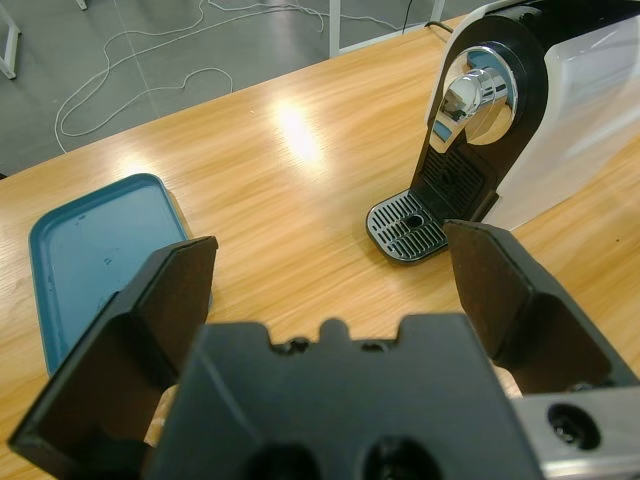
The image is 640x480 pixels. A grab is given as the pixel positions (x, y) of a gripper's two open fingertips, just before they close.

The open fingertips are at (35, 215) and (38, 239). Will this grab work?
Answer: No

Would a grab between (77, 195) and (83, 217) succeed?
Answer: Yes

